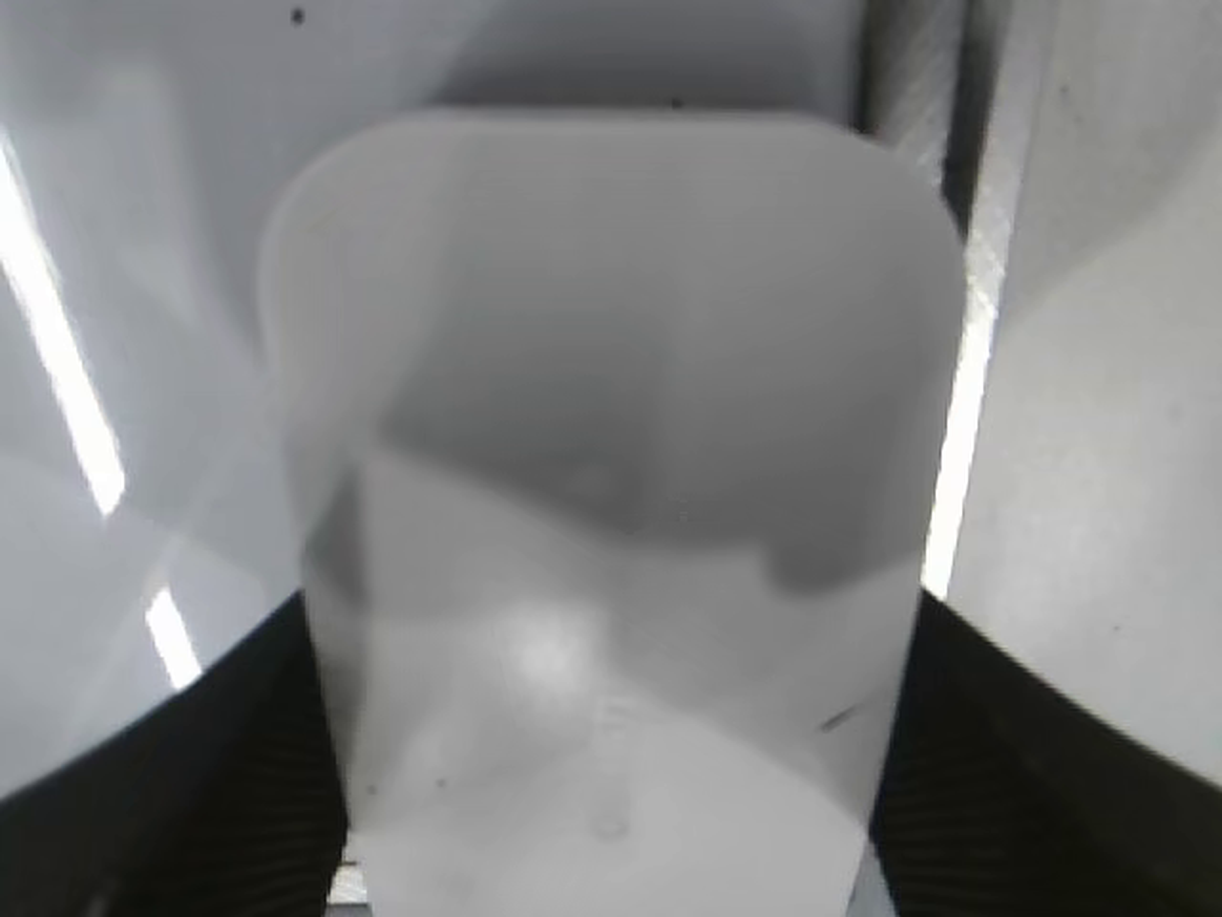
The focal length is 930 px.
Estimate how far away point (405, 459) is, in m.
0.088
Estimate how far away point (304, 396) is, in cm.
8.6
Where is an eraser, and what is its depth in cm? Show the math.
Location: (613, 478)
Edges: (304, 512), (928, 512)
Size in pixels = 928 - 304 = 624 px
Real size ≈ 6.0 cm
Distance = focal length · real size / size in pixels = 930 · 6.0 / 624 = 8.9 cm
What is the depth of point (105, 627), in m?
0.143
